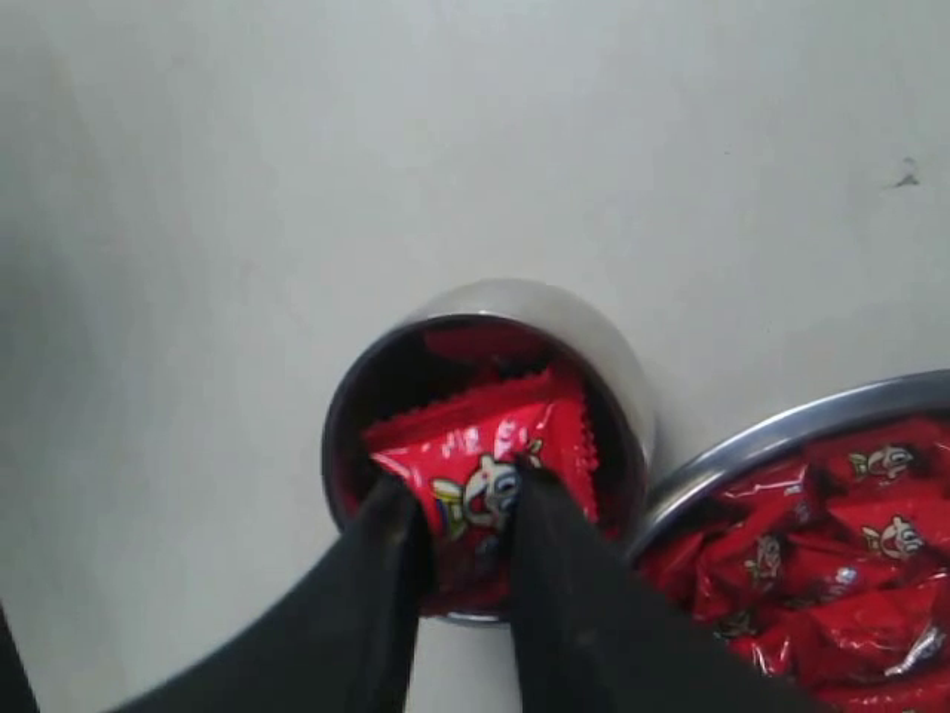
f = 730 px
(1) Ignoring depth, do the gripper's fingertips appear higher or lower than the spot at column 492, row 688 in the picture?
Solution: Higher
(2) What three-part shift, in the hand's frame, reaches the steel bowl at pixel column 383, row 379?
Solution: Left by 2 cm, up by 0 cm, forward by 5 cm
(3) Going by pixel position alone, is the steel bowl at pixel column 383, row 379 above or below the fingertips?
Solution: Above
